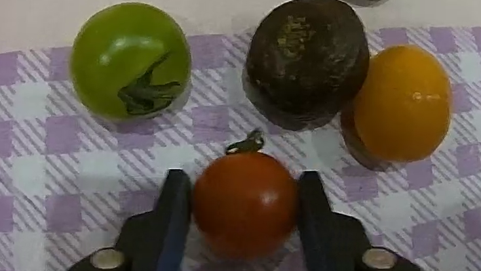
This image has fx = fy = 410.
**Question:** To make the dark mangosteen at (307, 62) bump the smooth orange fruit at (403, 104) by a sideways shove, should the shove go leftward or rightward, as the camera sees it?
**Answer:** rightward

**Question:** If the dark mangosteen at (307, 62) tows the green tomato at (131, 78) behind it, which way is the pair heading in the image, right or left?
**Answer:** right

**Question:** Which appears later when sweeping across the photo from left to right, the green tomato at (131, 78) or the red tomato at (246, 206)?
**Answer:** the red tomato

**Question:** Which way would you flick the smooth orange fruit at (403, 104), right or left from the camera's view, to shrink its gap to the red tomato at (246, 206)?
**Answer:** left

